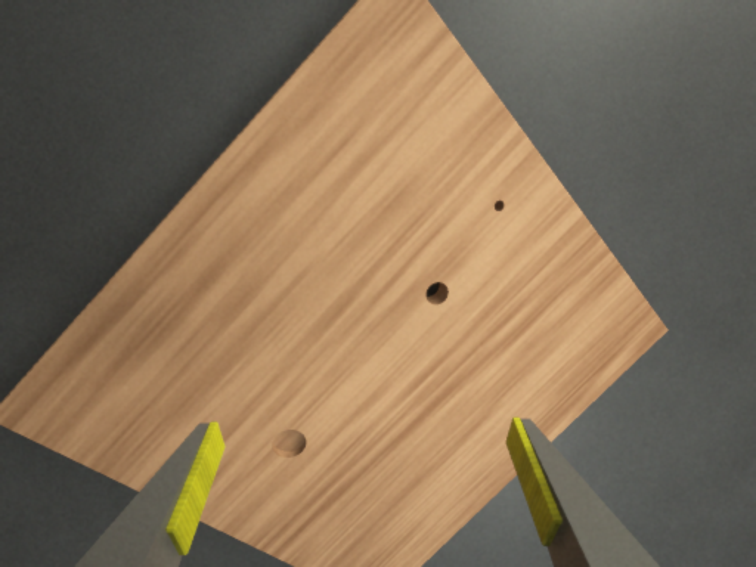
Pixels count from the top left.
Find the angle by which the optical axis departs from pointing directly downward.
Approx. 21°.

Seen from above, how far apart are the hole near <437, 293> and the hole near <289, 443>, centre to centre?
Approx. 8.4 cm.

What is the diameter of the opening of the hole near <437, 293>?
Approx. 0.9 cm.

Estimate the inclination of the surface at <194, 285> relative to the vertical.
Approx. 90°.

